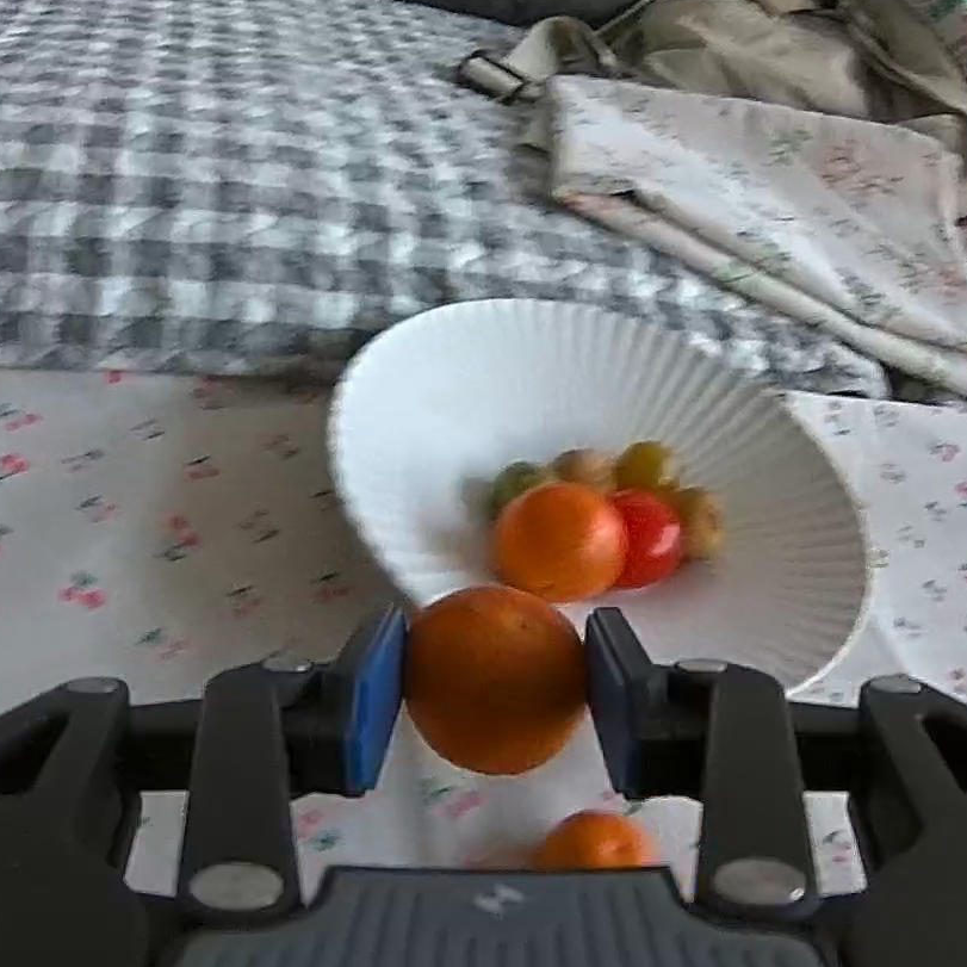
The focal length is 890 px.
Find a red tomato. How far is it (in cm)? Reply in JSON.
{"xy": [650, 540], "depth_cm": 32.1}
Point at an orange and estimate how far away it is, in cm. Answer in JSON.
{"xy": [496, 677], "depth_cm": 13.7}
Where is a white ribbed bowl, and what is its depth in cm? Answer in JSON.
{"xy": [460, 379], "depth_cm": 36.9}
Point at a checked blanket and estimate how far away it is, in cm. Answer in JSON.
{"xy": [31, 153], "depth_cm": 34.8}
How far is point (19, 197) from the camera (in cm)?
33.6
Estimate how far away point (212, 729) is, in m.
0.09
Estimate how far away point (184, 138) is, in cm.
38.7
